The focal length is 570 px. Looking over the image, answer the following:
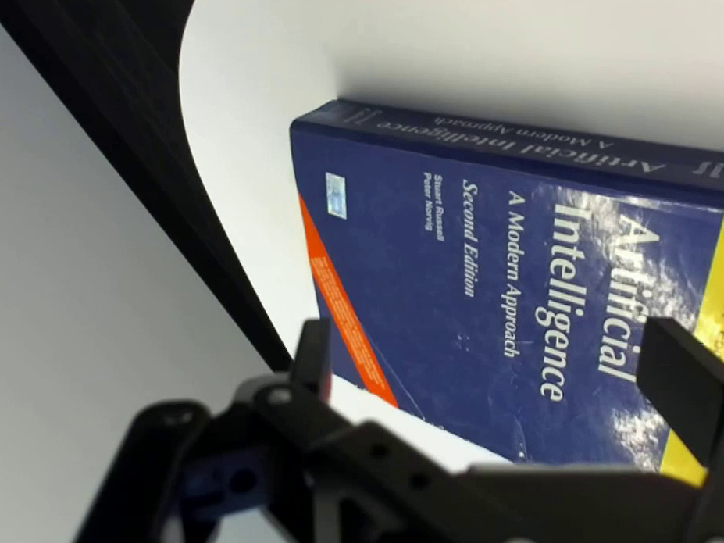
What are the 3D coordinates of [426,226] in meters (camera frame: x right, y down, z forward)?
(0.034, -0.023, 0.297)

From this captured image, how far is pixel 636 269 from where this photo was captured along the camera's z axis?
0.24 meters

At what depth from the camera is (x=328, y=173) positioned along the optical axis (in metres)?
0.32

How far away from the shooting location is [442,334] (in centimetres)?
32.6

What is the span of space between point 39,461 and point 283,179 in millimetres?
2030

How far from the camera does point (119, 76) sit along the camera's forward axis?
205.1cm

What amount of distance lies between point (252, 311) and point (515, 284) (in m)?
2.35

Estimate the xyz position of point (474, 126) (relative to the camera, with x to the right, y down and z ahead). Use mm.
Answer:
(58, -74, 292)

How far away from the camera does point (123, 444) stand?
101mm

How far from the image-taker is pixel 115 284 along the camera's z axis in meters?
2.32

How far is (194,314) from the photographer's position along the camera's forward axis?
2485 millimetres

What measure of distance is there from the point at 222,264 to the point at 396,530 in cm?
238.3

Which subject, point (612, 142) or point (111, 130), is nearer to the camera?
point (612, 142)

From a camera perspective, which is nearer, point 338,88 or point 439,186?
point 439,186

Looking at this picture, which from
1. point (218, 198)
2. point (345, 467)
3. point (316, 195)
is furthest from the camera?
point (218, 198)

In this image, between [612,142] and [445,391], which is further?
[445,391]

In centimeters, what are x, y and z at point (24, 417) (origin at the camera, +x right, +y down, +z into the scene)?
(-116.3, 50.5, 200.3)

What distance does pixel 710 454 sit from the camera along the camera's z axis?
0.13m

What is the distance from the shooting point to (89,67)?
7.058 ft

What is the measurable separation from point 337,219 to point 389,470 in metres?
0.26

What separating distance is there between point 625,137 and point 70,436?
225.5cm

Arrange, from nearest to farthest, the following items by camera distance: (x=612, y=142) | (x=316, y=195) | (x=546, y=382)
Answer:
(x=612, y=142) < (x=546, y=382) < (x=316, y=195)

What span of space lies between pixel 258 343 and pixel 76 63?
133.5 centimetres
